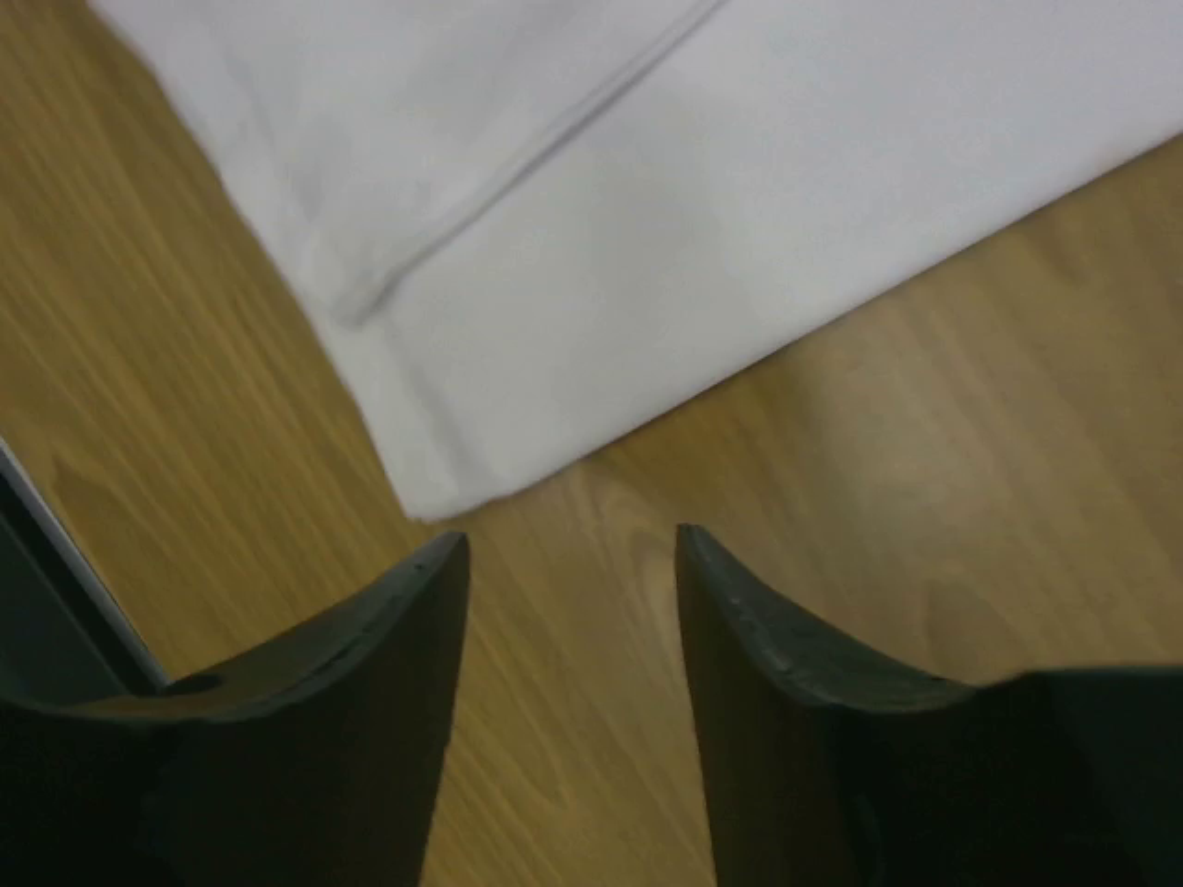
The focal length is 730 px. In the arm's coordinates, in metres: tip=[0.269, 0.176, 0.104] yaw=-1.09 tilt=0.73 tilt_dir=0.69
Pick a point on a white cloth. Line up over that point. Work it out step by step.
White cloth: pixel (816, 148)
Spot straight below the gripper: (622, 472)
Offset right in the picture: about 0.053 m
Offset up in the picture: about 0.089 m
Picture right, in the arm's axes = (cos(yaw), sin(yaw)) = (cos(-1.09), sin(-1.09)) = (0.462, -0.887)
Picture up, in the arm's axes = (-sin(yaw), cos(yaw)) = (0.887, 0.462)
Move = offset right * picture right + offset up * picture up = 0.053 * (0.462, -0.887) + 0.089 * (0.887, 0.462) = (0.103, -0.006) m
New position = tip + move = (0.269, 0.176) + (0.103, -0.006) = (0.372, 0.170) m
Distance to move = sqrt(0.103^2 + (-0.006)^2) = 0.103 m
Already lined up (within 0.02 m)? 0.103 >= 0.02, so no
